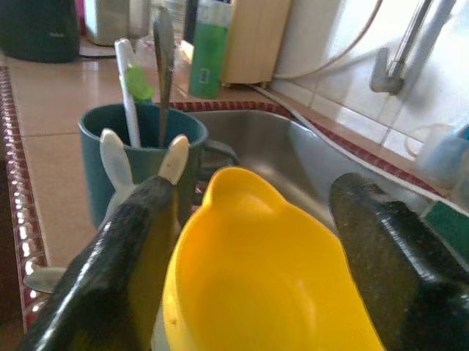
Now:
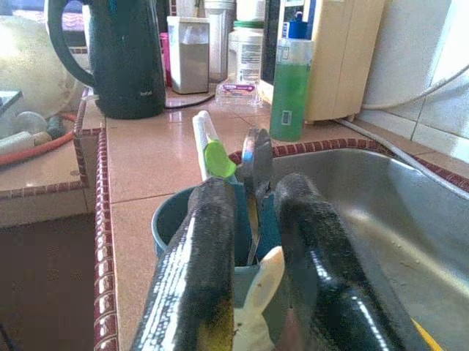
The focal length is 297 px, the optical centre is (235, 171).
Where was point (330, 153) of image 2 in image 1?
[242, 113]
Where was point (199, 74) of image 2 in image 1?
[118, 26]
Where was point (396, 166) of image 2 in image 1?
[295, 127]
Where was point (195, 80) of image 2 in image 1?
[113, 31]
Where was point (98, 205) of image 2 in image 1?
[7, 137]
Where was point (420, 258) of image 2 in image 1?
[308, 202]
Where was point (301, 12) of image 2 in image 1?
out of view
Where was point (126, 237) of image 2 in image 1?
[43, 164]
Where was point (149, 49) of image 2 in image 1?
out of view
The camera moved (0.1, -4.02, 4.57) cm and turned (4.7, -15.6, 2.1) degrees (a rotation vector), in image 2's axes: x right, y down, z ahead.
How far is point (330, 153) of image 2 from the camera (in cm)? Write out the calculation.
In image 1: (242, 113)
Lens distortion: small
With the camera's turn undone = (242, 113) rotated by (-4.7, 15.6, -2.1) degrees = (323, 134)
Shift in y = 134 - 153 = -19 px
Pixels from centre = 134 - 171 = -37 px
Depth = (focal length · move down - pixels from centre · move ahead) / shift = (297 · (-4.02) - (-37) · 4.57) / (-19) = (-1193.94 - (-169.09)) / (-19) = -1024.85 / (-19) = 53.9 cm
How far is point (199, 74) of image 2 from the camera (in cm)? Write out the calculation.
In image 1: (118, 26)
Lens distortion: small
With the camera's turn undone = (118, 26) rotated by (-4.7, 15.6, -2.1) degrees = (202, 66)
Shift in y = 66 - 74 = -8 px, too small to triangulate
Depth by eye ≈ 83.6 cm
